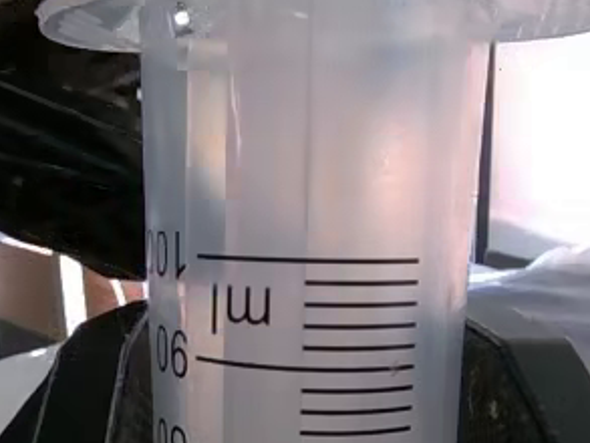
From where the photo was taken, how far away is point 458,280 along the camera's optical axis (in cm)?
8.4

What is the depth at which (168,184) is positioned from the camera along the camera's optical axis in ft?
0.273

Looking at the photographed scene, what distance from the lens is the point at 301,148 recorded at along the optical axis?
0.255ft

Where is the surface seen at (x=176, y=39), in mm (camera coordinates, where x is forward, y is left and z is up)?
(82, 12, 18)

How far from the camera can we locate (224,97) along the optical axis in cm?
7.9

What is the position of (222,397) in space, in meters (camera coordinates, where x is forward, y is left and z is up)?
(0.080, 0.007, -0.018)

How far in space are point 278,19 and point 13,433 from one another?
4.6cm

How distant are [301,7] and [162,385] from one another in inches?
1.61

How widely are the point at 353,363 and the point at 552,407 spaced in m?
0.018

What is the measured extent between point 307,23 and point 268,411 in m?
0.038

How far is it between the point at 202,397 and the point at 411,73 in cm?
3.8

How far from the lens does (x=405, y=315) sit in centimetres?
8.0

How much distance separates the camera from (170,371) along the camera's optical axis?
8.3 cm

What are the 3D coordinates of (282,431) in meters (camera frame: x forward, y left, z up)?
(0.079, 0.001, -0.021)

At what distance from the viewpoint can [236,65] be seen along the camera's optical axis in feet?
0.257

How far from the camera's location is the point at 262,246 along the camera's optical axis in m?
0.078

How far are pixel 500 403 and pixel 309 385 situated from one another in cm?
1.9

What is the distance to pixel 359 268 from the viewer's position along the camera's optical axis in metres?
0.078
